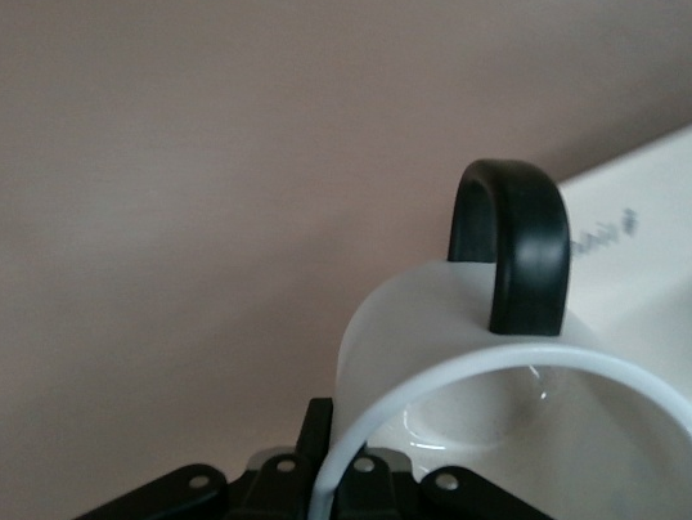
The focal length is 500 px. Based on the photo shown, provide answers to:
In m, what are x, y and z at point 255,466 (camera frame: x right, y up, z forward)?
(-0.023, -0.053, 0.128)

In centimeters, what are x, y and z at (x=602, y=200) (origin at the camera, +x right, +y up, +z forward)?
(16.6, 3.9, 31.4)

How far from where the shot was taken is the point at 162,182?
0.335 metres

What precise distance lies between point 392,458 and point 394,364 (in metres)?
0.028

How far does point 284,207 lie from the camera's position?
33.3 cm

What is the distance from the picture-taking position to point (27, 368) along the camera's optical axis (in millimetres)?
379

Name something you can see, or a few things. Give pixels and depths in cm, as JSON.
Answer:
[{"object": "white cup", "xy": [440, 355], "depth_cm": 10.8}, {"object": "black handle", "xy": [517, 251], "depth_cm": 10.8}]

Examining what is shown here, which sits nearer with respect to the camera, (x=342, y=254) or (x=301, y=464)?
(x=301, y=464)

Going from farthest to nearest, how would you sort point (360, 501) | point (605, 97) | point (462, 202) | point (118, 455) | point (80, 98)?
point (118, 455) > point (80, 98) > point (605, 97) > point (462, 202) > point (360, 501)

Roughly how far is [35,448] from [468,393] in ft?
1.215

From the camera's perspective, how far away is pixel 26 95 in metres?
0.326

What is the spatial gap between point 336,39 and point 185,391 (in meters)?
0.268

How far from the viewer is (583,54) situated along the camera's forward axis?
29.5cm

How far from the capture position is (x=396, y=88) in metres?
0.308

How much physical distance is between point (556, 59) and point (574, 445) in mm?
234

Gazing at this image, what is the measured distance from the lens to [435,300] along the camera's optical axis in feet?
0.466

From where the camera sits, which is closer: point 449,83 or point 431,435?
point 431,435

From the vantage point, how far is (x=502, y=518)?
9.8cm
